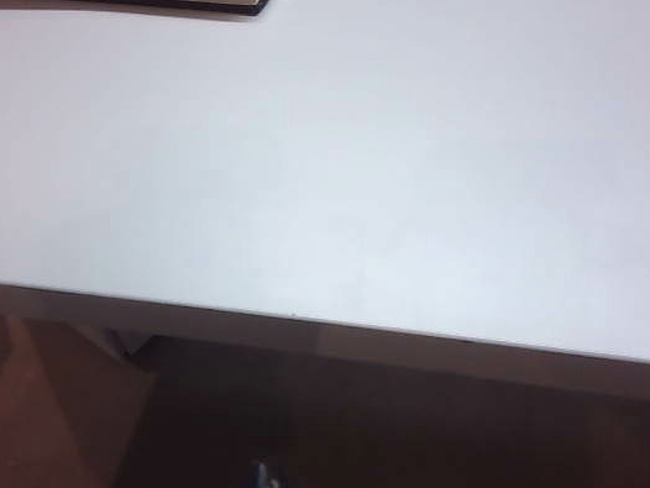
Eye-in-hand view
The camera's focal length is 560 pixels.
**Question:** Looking at this photo, what's the depth of the surface at x=208, y=152 in meters? No need to be exact. Reply in plain English.
**Answer:** The depth of the surface at x=208, y=152 is 0.27 m.

**Question:** Which is the more faraway one, the surface at x=171, y=110 or the surface at x=606, y=429? Reply in plain English.
**Answer:** Of the surface at x=171, y=110 and the surface at x=606, y=429, the more distant from the viewpoint is the surface at x=606, y=429.

**Question:** What depth does the camera see the surface at x=447, y=290 at in meters? No need to be exact. Reply in plain English.
**Answer:** The surface at x=447, y=290 appears at a camera distance of 0.21 m.

**Question:** How far away does the surface at x=330, y=110 sit from the point where this was shot in meters? No need to be exact. Reply in plain English.
**Answer:** Looking through the camera, the surface at x=330, y=110 is about 0.28 m away.

**Question:** What's the z-distance of the surface at x=208, y=365 from the camera in meters? No need to be exact. Reply in plain English.
**Answer:** The picture puts the surface at x=208, y=365 at a depth of 1.04 m.

**Question:** How far is the surface at x=373, y=187 from me, looking through this camera in meters? No need to be exact. Reply in plain English.
**Answer:** The surface at x=373, y=187 is at a depth of 0.25 m.

**Question:** how far away is the surface at x=373, y=187 from the surface at x=330, y=110
Report lengths in meters. No need to be exact. Reply in plain English.
**Answer:** In the real scene, the surface at x=330, y=110 and the surface at x=373, y=187 are separated by 0.06 m, point to point.

